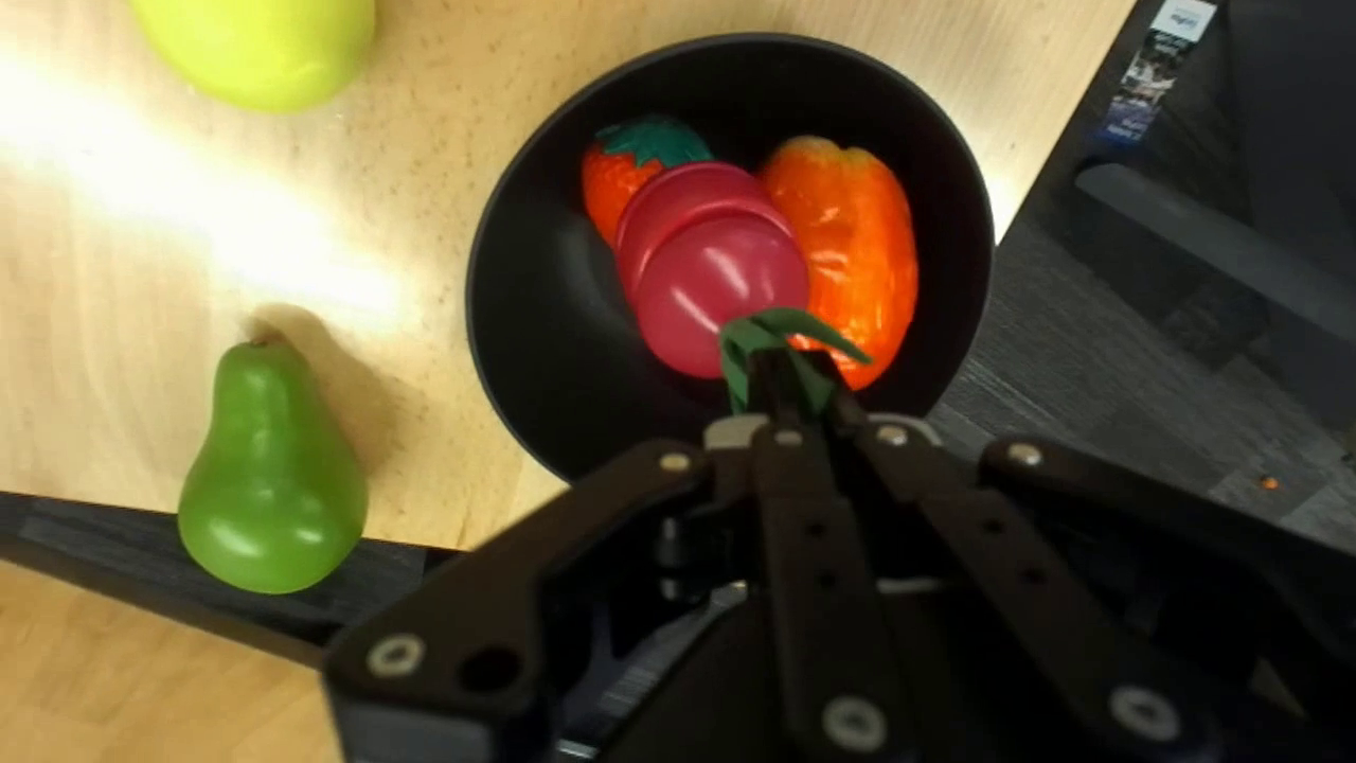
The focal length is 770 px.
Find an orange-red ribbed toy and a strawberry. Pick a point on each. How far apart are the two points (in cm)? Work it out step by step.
Orange-red ribbed toy: at (848, 238), depth ≈ 23.9 cm
Strawberry: at (606, 185), depth ≈ 24.1 cm
Gap in the image plane ≈ 7.7 cm
Depth gap = 24.1 - 23.9 = 0.2 cm
Distance = √(gap in the image plane² + depth gap²) = √(7.7² + 0.2²) = 7.7 cm
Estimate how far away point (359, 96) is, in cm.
26.0
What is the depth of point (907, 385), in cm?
28.5
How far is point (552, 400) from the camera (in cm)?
28.6
